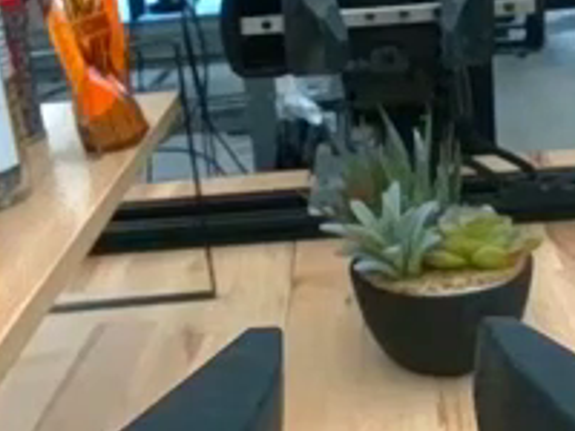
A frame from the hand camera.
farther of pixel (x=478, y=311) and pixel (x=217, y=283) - pixel (x=217, y=283)
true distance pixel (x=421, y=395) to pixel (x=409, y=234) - 8.9 cm
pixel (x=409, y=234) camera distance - 48.8 cm
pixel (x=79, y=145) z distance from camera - 49.9 cm
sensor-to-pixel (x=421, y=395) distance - 50.4 cm
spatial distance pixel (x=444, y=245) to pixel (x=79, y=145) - 20.1 cm
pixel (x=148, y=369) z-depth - 56.6 cm
